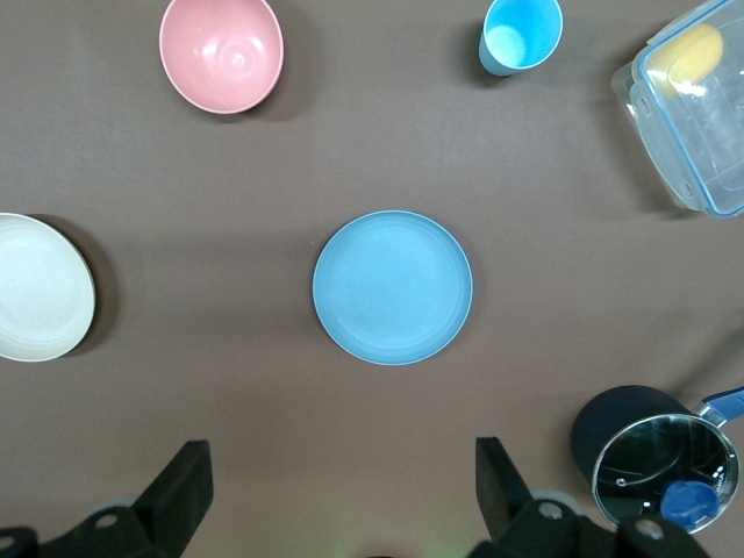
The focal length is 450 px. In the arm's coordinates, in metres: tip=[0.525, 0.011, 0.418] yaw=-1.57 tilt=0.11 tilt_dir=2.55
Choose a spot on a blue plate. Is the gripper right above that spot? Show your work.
Blue plate: at (393, 278)
Spot straight below the gripper: (383, 259)
Offset right in the picture: about 0.012 m
Offset up in the picture: about -0.025 m
Picture right, in the arm's axes = (cos(yaw), sin(yaw)) = (cos(-1.57), sin(-1.57)) = (0.001, -1.000)
Picture up, in the arm's axes = (-sin(yaw), cos(yaw)) = (1.000, 0.001)
Move = offset right * picture right + offset up * picture up = 0.012 * (0.001, -1.000) + (-0.025) * (1.000, 0.001) = (-0.025, -0.012) m
New position = tip + move = (0.525, 0.011) + (-0.025, -0.012) = (0.500, -0.001) m
Length of the move = sqrt((-0.025)^2 + (-0.012)^2) = 0.028 m
Lined up (within 0.02 m)? 0.028 >= 0.02, so no
